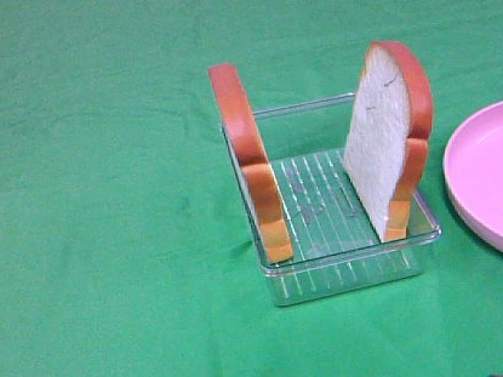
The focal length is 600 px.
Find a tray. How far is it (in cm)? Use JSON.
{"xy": [341, 255], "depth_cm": 41.9}
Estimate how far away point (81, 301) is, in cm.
46.2
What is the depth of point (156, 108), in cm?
62.9
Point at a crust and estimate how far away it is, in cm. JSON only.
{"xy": [418, 85], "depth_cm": 39.3}
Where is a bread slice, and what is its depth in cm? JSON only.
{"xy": [392, 124], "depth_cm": 42.5}
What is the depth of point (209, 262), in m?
0.483
